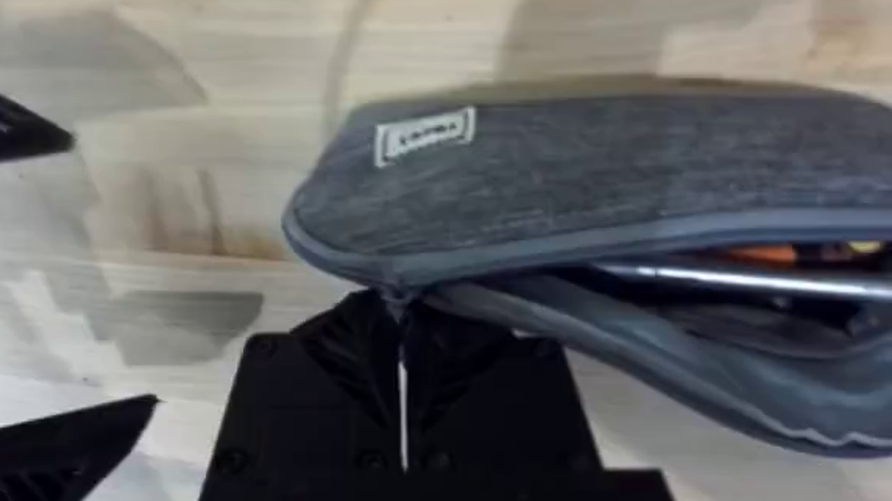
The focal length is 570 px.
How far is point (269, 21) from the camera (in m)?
0.25
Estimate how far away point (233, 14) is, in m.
0.25
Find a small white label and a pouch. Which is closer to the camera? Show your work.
Small white label: at (409, 136), depth ≈ 20.6 cm
Pouch: at (467, 198), depth ≈ 17.2 cm
Comparison: 17.2 < 20.6
Answer: pouch
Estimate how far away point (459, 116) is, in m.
0.20
